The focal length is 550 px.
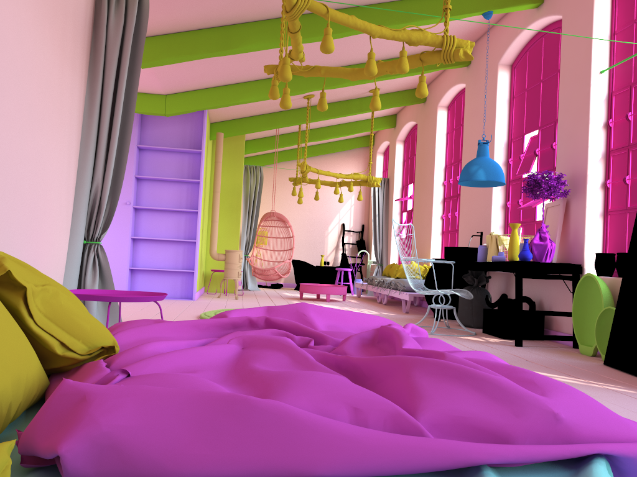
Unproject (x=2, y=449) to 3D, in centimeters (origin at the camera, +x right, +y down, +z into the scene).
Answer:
(-53, 34, 92)

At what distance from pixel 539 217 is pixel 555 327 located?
905cm

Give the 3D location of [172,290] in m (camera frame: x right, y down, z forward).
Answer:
(-2.31, 0.72, 8.70)

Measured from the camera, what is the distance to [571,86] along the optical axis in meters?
5.74

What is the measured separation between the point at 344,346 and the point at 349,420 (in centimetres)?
61

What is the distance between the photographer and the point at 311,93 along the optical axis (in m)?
9.24

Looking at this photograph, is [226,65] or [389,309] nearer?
[226,65]

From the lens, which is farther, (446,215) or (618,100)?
(446,215)

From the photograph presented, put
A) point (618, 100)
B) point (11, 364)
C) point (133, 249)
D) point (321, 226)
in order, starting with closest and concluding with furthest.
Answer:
point (11, 364) < point (618, 100) < point (133, 249) < point (321, 226)

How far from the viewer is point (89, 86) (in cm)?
400

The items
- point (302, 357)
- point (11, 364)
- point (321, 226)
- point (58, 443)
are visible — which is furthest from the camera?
point (321, 226)

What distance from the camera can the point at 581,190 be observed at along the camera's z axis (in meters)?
5.47

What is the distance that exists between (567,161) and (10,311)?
18.1ft

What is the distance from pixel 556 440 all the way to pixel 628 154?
15.1 ft

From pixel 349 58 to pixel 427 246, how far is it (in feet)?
12.1

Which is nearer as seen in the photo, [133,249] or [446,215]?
[133,249]

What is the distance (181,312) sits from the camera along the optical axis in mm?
6770

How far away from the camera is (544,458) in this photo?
1271 millimetres

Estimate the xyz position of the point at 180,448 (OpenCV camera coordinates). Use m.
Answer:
(-0.27, 0.40, 1.08)

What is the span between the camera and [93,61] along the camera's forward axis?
4034 mm

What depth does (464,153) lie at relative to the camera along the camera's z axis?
846 cm

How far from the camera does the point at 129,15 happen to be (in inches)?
159

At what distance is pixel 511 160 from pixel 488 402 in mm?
6529
